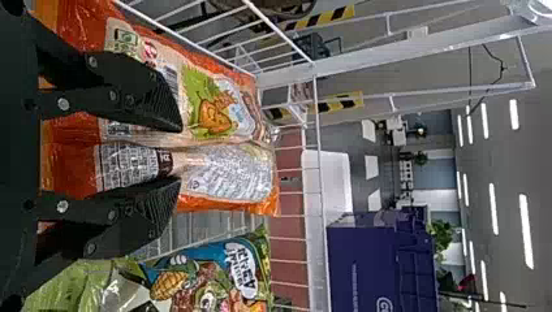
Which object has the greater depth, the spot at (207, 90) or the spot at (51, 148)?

the spot at (207, 90)

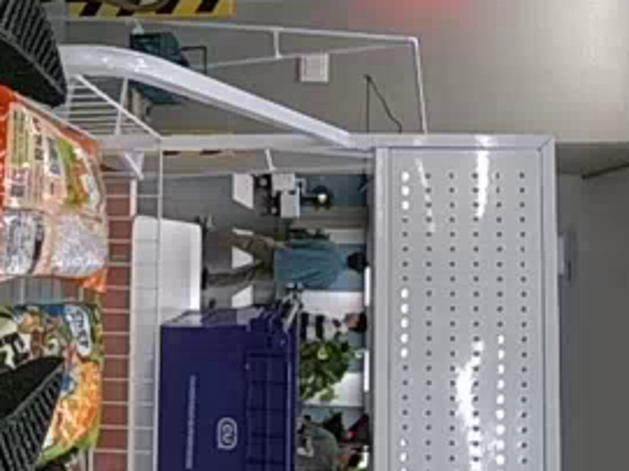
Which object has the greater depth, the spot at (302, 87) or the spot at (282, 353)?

the spot at (302, 87)

